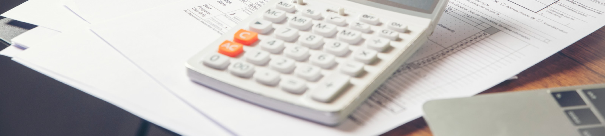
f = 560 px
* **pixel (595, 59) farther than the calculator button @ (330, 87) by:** 10.1 cm
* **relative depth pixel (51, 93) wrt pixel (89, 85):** 8.0 cm
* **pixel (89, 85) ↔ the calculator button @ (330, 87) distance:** 21.1 cm
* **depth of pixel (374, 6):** 54.5 cm
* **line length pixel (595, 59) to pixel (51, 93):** 53.1 cm
